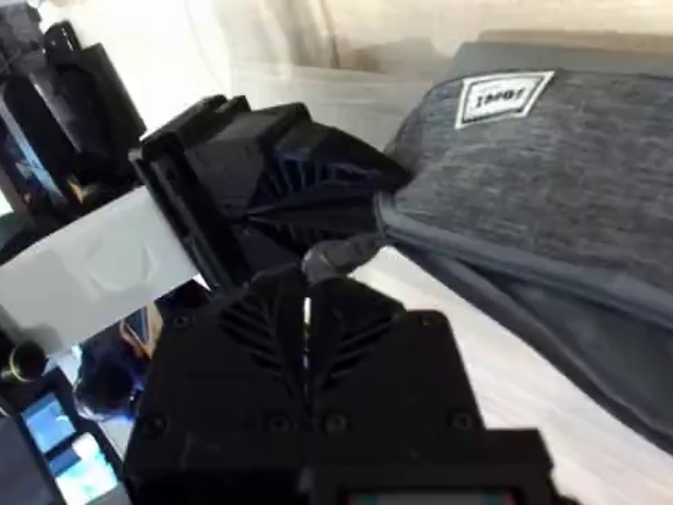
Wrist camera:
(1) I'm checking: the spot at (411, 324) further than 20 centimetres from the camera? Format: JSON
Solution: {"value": false}
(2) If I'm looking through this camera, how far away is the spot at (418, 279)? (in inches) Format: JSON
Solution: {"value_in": 14.6}
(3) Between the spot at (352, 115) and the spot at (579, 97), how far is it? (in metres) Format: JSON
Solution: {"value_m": 0.172}
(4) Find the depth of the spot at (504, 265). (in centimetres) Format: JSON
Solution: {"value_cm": 16.3}
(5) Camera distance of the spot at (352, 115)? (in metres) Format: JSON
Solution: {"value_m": 0.328}
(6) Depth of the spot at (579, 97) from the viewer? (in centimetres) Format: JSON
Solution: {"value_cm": 17.6}
